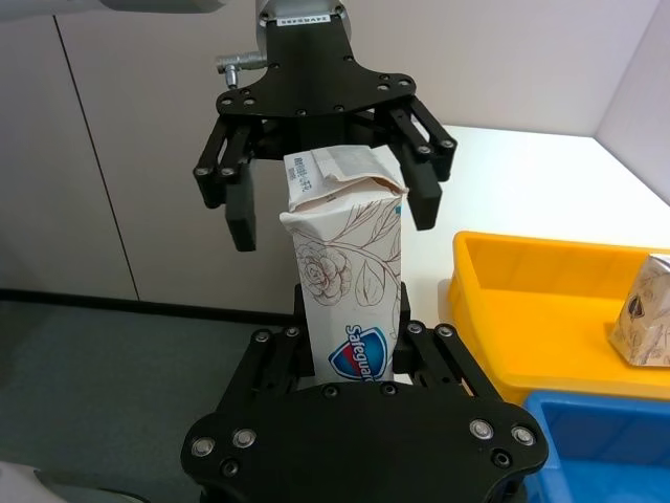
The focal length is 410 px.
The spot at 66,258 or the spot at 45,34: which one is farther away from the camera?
spot at 66,258
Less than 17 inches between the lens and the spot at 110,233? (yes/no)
No
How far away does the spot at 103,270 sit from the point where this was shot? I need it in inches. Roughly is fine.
45
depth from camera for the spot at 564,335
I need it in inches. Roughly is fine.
16
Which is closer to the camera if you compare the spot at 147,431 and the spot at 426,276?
spot at 426,276
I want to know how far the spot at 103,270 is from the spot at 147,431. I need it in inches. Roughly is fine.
18
